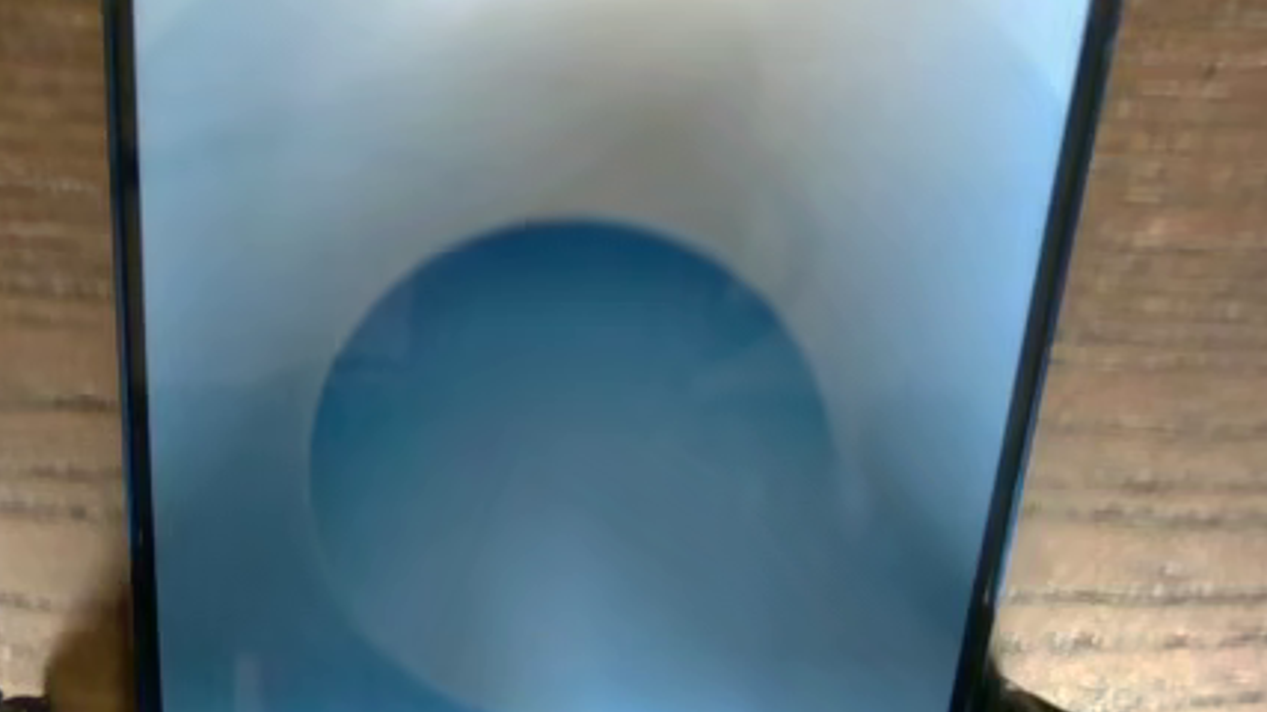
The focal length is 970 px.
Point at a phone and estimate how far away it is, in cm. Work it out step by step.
Pixel: (600, 152)
Edges: (126, 406), (1031, 406)
Size in the image = 1031 − 126 = 905 px
True size ≈ 8.2 cm
Depth = focal length × true size ÷ size in the image = 970 × 8.2 ÷ 905 = 8.8 cm
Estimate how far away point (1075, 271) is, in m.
0.087
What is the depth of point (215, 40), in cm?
7.8
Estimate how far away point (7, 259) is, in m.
0.088
